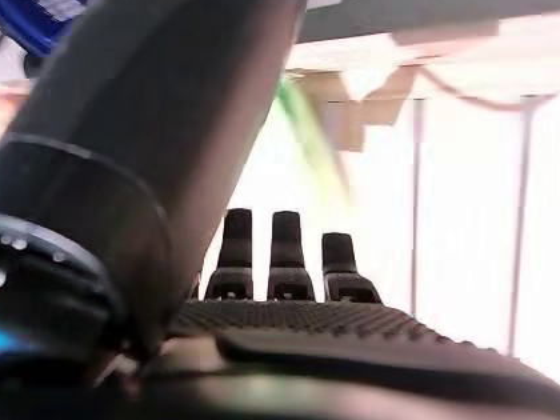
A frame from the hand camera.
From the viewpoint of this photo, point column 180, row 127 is 2.4 in away.
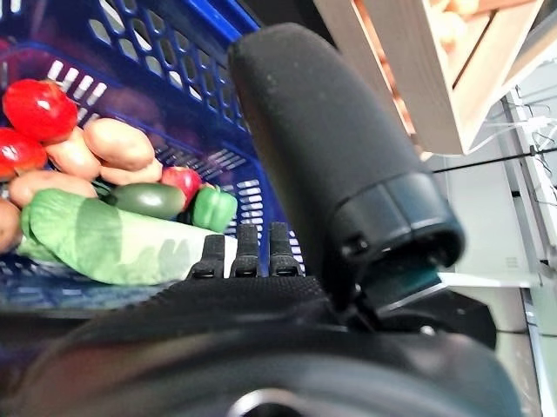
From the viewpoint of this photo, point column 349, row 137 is 2.5 in away.
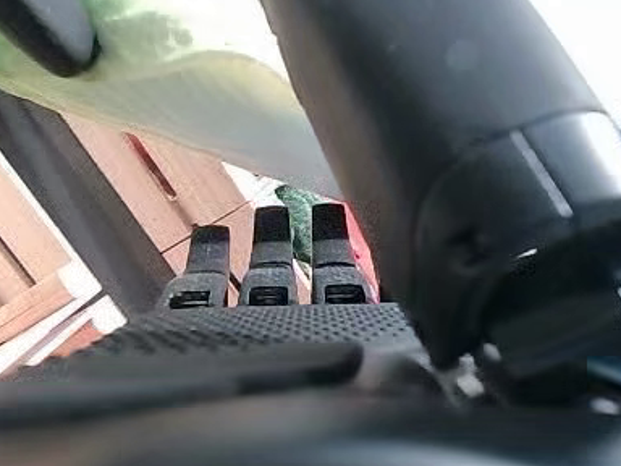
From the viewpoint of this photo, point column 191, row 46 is 6.2 in away.
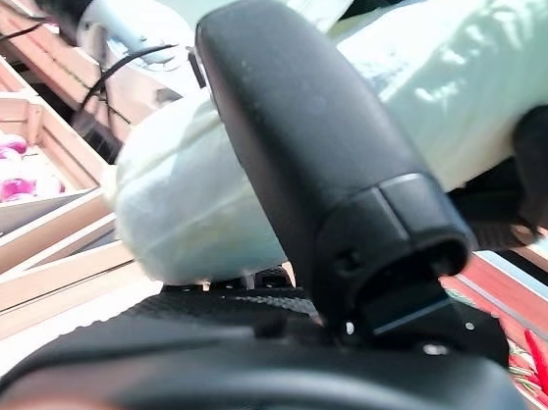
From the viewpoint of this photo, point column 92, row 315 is 21.6 in away.
